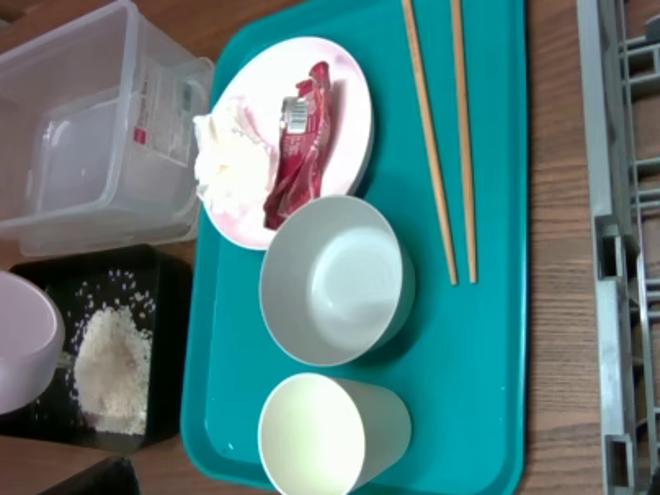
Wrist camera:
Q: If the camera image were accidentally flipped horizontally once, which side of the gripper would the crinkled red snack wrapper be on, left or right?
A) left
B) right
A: B
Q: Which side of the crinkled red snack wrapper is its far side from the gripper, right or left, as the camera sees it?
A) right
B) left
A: B
